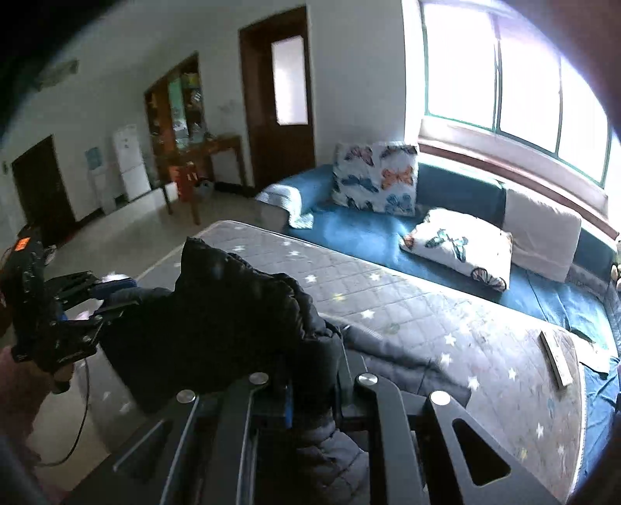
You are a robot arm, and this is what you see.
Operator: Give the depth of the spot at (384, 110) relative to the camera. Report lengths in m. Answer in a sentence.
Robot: I'd estimate 1.23 m.
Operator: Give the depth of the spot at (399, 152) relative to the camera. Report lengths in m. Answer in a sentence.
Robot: I'd estimate 1.21 m.
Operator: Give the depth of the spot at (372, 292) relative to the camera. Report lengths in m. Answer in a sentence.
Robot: I'd estimate 0.46 m.
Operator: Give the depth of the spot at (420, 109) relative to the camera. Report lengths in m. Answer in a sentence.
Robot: I'd estimate 1.40 m.
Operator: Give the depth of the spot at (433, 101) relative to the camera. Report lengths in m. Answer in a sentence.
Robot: I'd estimate 1.36 m.
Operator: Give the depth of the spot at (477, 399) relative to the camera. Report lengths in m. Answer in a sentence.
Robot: I'd estimate 0.26 m.
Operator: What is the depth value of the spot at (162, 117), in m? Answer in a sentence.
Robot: It's roughly 2.40 m from the lens.
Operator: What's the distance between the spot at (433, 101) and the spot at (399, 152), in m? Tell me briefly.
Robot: roughly 0.81 m
